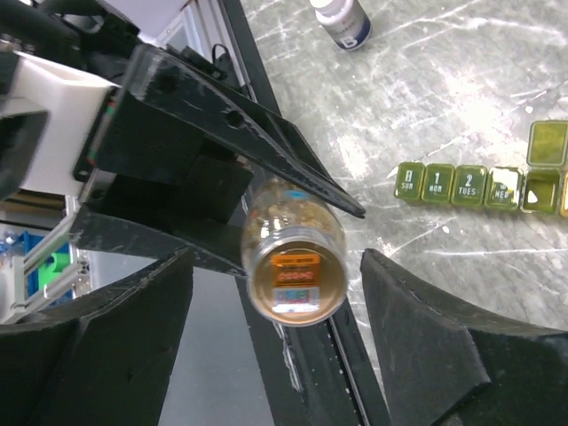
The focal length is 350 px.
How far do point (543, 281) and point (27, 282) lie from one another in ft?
3.600

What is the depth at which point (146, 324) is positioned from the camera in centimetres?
10.0

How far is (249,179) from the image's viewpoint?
9.13 inches

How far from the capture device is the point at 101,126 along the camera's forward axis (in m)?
0.159

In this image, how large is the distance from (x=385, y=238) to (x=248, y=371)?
0.847 feet

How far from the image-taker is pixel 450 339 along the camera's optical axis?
0.219 feet

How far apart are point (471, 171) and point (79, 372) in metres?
0.355

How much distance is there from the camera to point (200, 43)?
656mm

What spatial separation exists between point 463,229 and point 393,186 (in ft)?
0.295

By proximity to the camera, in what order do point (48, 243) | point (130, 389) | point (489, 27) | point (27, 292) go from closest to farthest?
point (130, 389) < point (489, 27) < point (48, 243) < point (27, 292)

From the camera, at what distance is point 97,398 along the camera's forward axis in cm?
7.5

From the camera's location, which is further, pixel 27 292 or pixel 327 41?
pixel 27 292

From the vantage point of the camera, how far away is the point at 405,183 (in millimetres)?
376

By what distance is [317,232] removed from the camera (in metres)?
0.143

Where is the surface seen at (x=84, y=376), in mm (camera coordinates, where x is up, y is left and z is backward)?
(-34, 42, -71)

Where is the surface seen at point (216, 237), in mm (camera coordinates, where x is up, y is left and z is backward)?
(-15, 42, -199)

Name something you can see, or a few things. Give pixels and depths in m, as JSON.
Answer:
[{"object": "pill box", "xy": [461, 185], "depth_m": 0.343}, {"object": "table", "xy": [426, 80], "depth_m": 0.408}]

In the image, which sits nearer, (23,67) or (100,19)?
(23,67)
